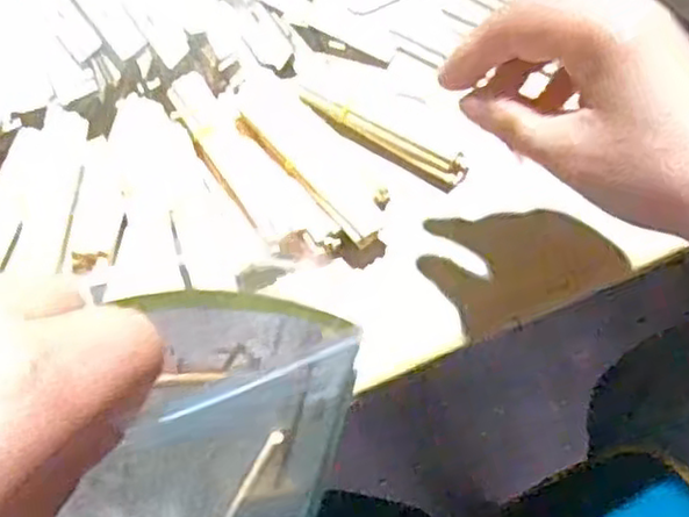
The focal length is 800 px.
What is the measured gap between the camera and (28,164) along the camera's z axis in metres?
0.419

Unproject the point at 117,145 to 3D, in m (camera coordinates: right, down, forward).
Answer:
(-0.115, -0.057, 0.419)

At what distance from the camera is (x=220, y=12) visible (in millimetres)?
459

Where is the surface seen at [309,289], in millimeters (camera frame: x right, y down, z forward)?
(-17, 15, 395)

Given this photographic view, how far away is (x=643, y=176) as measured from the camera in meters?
0.287

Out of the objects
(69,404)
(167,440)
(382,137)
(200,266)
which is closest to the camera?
(69,404)

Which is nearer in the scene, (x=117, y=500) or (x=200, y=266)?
(x=117, y=500)

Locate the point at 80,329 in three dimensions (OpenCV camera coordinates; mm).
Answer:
(-63, 17, 194)

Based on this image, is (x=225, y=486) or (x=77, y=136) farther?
(x=77, y=136)

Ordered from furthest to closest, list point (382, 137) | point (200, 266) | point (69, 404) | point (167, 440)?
point (382, 137) > point (200, 266) > point (167, 440) > point (69, 404)

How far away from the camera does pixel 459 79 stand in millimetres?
338

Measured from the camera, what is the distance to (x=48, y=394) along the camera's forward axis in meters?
0.175

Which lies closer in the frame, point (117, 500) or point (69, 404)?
point (69, 404)

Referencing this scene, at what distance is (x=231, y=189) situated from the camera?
40.5cm

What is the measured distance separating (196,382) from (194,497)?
64 mm

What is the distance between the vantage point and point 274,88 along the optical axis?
0.444 metres

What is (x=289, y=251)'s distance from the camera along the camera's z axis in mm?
398

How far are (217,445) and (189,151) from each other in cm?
15.7

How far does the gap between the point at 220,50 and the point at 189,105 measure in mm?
48

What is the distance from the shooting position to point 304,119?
1.432 feet

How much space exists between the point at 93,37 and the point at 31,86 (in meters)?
0.042

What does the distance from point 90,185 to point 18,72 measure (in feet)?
0.287

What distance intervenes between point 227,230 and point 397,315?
0.306 ft
